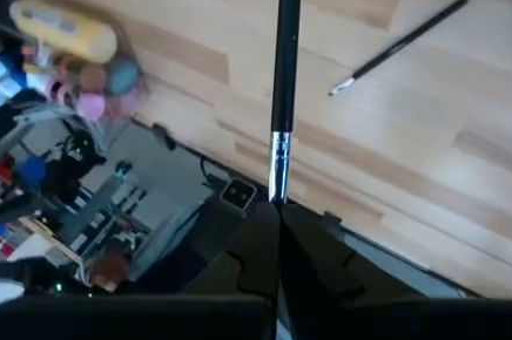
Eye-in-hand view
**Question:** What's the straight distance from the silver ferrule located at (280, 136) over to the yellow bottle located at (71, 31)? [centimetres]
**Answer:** around 43.5 cm

